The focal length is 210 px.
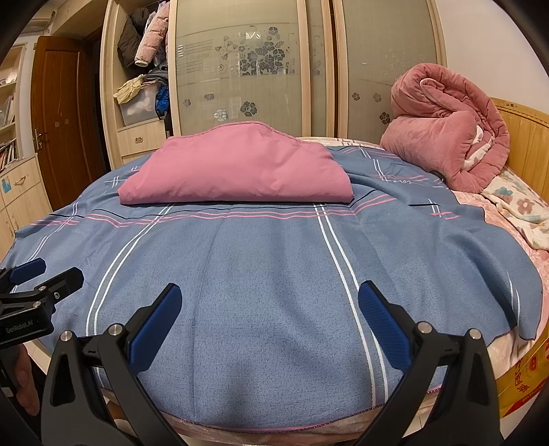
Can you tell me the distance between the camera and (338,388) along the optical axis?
13.3cm

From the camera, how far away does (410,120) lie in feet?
2.278

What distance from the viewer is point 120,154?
1229 mm

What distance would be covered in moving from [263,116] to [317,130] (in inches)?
13.01

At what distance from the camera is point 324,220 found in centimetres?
35.4

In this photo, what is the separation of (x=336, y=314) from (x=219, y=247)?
179 millimetres

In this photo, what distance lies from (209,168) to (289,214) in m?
0.190

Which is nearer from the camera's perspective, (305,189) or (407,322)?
(407,322)

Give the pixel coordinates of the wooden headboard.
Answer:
[522,137]

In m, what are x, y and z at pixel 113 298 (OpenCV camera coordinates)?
(-0.195, 0.093, 0.195)

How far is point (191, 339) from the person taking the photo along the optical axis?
173 millimetres

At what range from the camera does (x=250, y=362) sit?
0.158 m

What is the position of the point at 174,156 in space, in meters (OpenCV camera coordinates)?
(-0.239, -0.165, 0.462)

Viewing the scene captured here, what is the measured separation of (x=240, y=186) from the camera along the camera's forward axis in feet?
1.316

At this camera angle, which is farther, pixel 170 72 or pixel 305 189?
pixel 170 72

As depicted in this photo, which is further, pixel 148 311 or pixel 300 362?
pixel 300 362

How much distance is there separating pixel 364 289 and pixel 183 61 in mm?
1394

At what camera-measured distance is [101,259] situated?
0.254 metres
